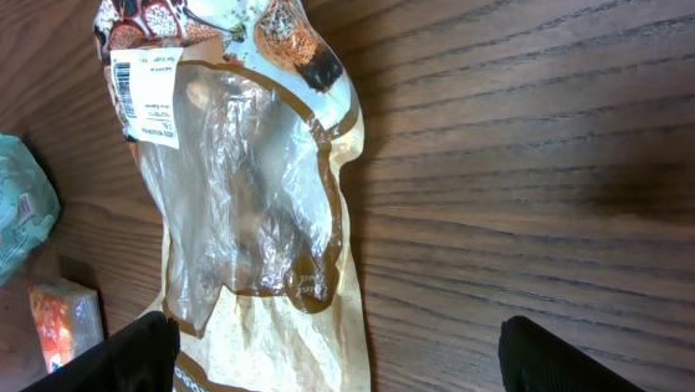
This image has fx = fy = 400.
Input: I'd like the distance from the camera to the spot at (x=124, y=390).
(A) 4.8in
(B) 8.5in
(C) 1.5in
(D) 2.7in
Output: D
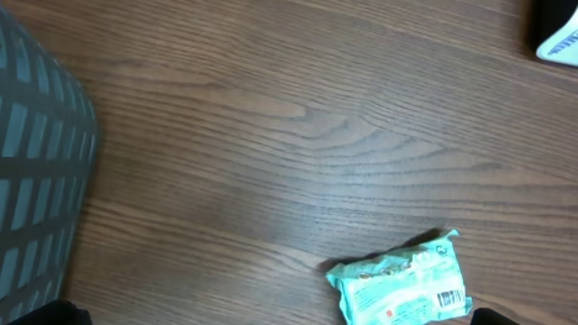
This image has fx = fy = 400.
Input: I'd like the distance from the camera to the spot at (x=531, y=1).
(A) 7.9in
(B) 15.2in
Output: B
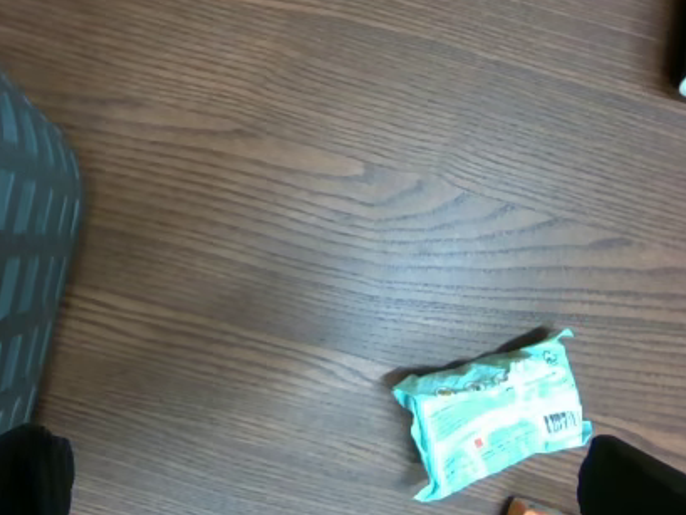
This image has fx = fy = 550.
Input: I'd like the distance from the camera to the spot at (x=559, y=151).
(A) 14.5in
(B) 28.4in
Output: A
